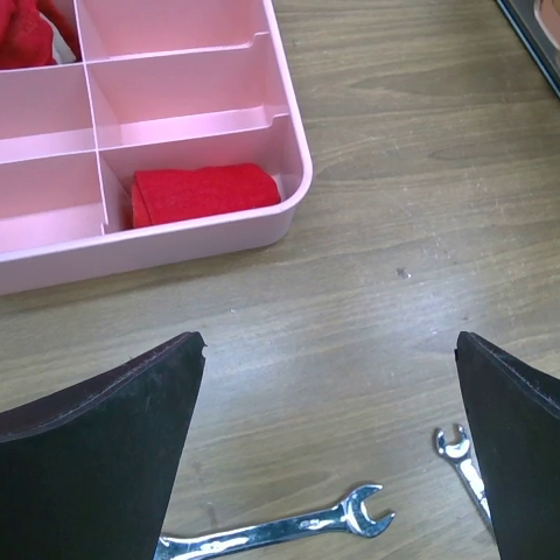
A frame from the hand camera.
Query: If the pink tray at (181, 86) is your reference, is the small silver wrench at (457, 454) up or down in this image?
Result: Down.
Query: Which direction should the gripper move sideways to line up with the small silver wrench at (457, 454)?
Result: Right.
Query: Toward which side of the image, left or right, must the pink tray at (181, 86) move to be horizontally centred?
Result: Right.
